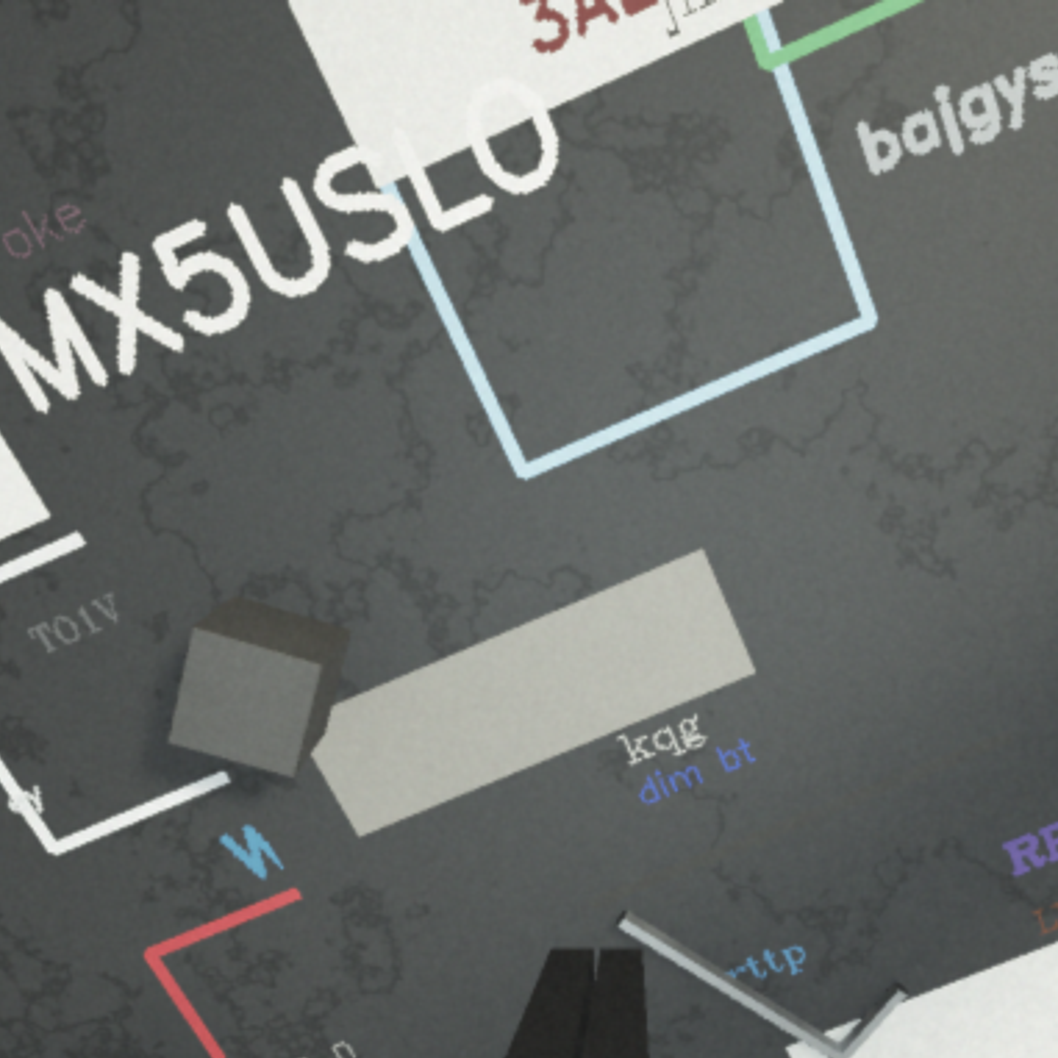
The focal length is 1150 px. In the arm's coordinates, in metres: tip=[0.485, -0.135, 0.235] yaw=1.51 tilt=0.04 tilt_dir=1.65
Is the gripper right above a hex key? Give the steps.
Hex key: at (759, 1001)
Where the gripper would land: (623, 588)
Gap right in the image ≈ 0.037 m
Gap up in the image ≈ -0.118 m
Image right, in the arm's axes = (cos(yaw), sin(yaw)) = (cos(1.51), sin(1.51)) = (0.061, 0.998)
Image up, in the arm's axes = (-sin(yaw), cos(yaw)) = (-0.998, 0.061)
Move = gap right * image right + gap up * image up = 0.037 * (0.061, 0.998) + (-0.118) * (-0.998, 0.061) = (0.120, 0.030) m
New position = tip + move = (0.485, -0.135) + (0.120, 0.030) = (0.605, -0.105) m
Distance to move = sqrt(0.120^2 + 0.030^2) = 0.124 m
Lined up (within 0.02 m)? 0.124 >= 0.02, so no
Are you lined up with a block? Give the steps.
Block: at (259, 684)
Where the gripper would land: (623, 588)
Gap right in the image ≈ -0.081 m
Gap up in the image ≈ -0.015 m
Image right, in the arm's axes = (cos(yaw), sin(yaw)) = (cos(1.51), sin(1.51)) = (0.061, 0.998)
Image up, in the arm's axes = (-sin(yaw), cos(yaw)) = (-0.998, 0.061)
Move = gap right * image right + gap up * image up = -0.081 * (0.061, 0.998) + (-0.015) * (-0.998, 0.061) = (0.010, -0.082) m
New position = tip + move = (0.485, -0.135) + (0.010, -0.082) = (0.495, -0.217) m
Distance to move = sqrt(0.010^2 + (-0.082)^2) = 0.083 m
Lined up (within 0.02 m)? 0.083 >= 0.02, so no
